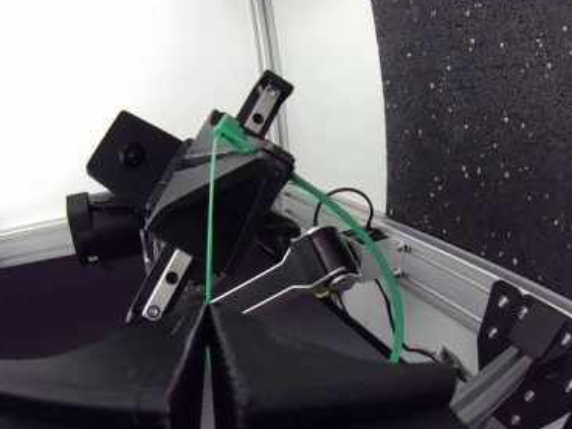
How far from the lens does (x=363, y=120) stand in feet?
1.808

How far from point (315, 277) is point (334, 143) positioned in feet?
0.973

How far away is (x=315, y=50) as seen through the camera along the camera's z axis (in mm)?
615

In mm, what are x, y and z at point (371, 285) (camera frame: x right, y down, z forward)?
(157, 126, 617)

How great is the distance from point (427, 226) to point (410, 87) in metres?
0.184

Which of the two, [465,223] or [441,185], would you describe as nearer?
[465,223]

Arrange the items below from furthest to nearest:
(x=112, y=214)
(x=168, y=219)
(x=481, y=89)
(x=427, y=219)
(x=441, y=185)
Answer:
(x=427, y=219)
(x=441, y=185)
(x=481, y=89)
(x=112, y=214)
(x=168, y=219)

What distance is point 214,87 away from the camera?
74.2 cm

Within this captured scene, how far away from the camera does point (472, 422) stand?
20.0 centimetres

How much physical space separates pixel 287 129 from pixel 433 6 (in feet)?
1.604

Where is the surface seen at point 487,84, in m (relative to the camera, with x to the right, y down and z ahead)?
(0.224, -0.136, 0.317)

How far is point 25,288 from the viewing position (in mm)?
2199

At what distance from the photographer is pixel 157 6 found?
2.094ft

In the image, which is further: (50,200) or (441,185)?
(50,200)

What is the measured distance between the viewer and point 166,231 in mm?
156

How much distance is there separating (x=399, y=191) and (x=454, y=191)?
10.5cm

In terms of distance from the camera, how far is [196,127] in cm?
74.6

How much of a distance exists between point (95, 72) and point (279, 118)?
1.385ft

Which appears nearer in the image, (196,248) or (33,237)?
(196,248)

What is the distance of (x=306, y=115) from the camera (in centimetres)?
70.8

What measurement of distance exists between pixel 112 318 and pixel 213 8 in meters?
2.092

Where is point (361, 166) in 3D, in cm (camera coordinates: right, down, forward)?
(12.9, -8.0, 58.2)

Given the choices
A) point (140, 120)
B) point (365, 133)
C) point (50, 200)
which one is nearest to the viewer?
point (140, 120)
